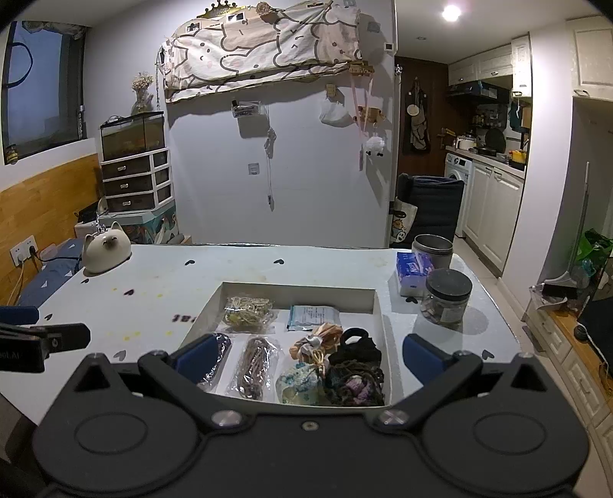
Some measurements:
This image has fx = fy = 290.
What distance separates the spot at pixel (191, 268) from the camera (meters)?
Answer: 0.72
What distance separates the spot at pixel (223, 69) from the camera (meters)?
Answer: 1.04
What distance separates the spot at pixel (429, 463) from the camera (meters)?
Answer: 0.04
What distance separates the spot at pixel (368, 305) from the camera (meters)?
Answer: 0.56
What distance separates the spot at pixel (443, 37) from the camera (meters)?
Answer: 1.67
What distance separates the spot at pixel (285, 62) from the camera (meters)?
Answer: 1.02
